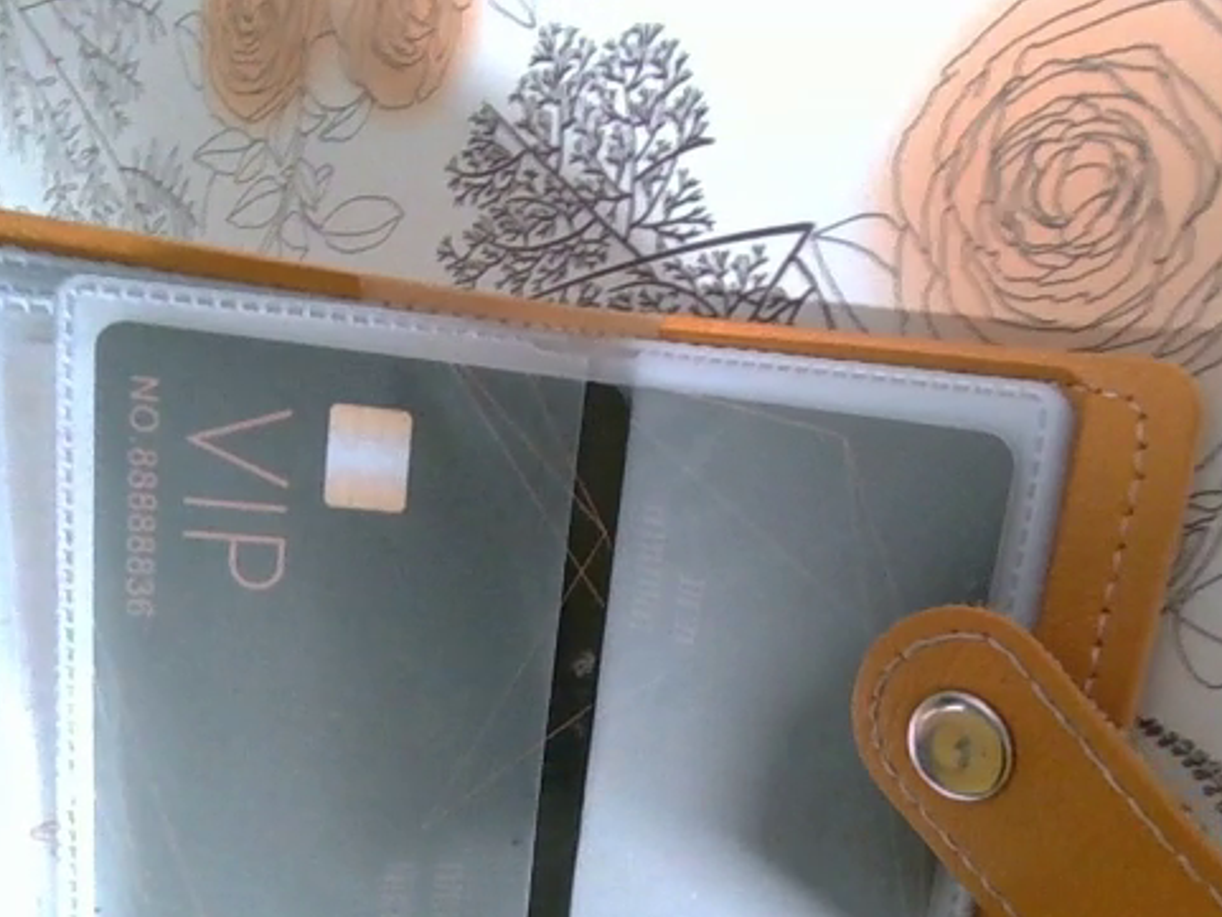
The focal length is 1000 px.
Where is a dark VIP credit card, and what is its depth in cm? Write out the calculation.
Location: (336, 529)
Edges: (95, 671), (546, 703)
Apparent size = √((546 - 95)² + (703 - 671)²) = 452 px
Real size ≈ 4.8 cm
Depth = focal length × real size / apparent size = 1000 × 4.8 / 452 = 10.6 cm
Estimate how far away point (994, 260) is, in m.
0.095
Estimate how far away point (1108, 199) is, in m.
0.089
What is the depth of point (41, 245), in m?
0.093
